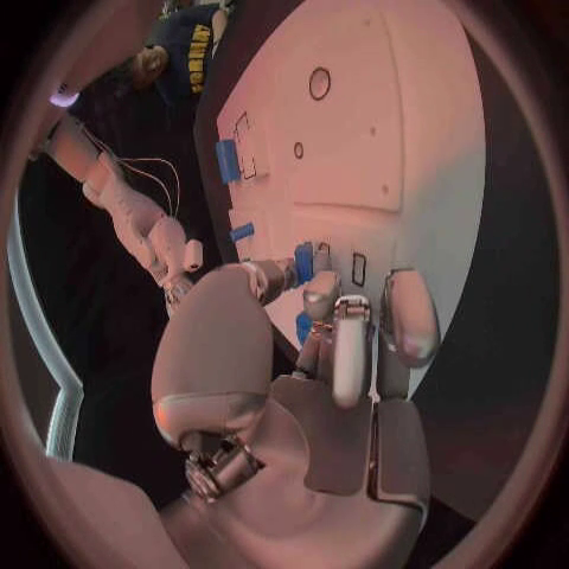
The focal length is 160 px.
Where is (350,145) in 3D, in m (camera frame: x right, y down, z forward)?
(0.045, -0.078, 0.091)

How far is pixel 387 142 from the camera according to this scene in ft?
0.234

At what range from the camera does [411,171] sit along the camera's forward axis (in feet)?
0.232

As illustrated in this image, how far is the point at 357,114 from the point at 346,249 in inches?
3.34

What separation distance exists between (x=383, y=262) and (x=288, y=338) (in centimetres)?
26.2

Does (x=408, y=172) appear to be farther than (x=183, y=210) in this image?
No

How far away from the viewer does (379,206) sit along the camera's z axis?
92mm

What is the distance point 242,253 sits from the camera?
0.347 metres

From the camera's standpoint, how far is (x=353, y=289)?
13.7 cm

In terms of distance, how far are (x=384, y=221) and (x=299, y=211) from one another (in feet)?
0.303

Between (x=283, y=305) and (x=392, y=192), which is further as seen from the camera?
(x=283, y=305)

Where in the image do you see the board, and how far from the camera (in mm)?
(403, 144), 67 mm

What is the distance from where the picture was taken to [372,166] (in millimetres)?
85

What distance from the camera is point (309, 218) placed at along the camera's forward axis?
0.157 meters

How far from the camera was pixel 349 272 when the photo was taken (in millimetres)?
135

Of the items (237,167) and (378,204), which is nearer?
(378,204)

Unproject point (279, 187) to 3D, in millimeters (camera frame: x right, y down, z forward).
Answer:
(-8, -93, 180)

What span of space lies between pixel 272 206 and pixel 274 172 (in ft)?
0.129
